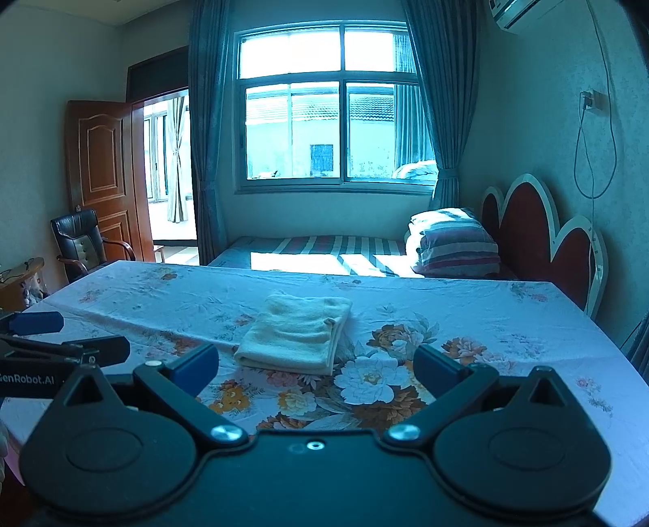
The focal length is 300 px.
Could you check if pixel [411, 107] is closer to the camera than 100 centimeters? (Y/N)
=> N
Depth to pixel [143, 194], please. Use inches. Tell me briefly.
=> The estimated depth of pixel [143, 194] from the camera is 103.5 inches.
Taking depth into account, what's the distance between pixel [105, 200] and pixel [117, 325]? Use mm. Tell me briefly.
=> Going straight from pixel [105, 200] to pixel [117, 325] covers 2163 millimeters.
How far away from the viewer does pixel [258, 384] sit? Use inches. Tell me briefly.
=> Pixel [258, 384] sits 19.6 inches from the camera.
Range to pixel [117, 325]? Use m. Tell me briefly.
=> The distance between the lens and pixel [117, 325] is 0.649 meters.
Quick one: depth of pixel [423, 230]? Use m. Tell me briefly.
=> Pixel [423, 230] lies at roughly 1.698 meters from the camera.
